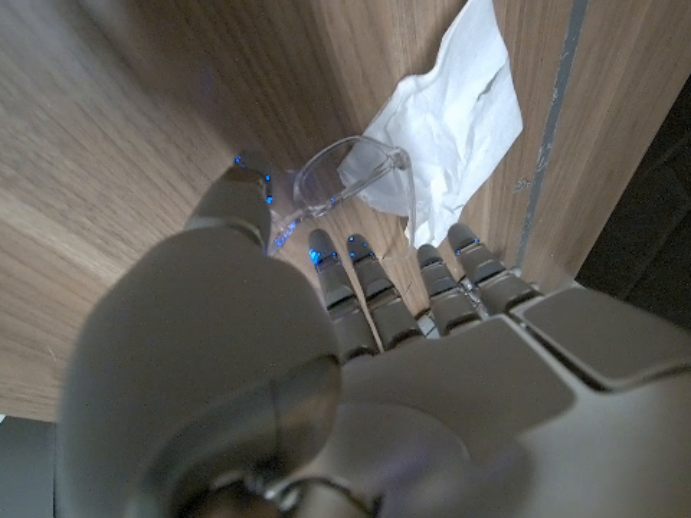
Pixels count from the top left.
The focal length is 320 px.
Does the gap between the lens and the tissue near (457, 107) exceed 10 cm?

Yes.

please estimate depth for the spot at pixel (108, 160)

15.3 cm.

Any idea how far the tissue near (457, 107) is from the spot at pixel (29, 284)?

26.0 cm.

distance camera the spot at pixel (29, 284)

17.1 cm.

I'd like the distance from the camera to the spot at pixel (569, 199).

44.3 cm.

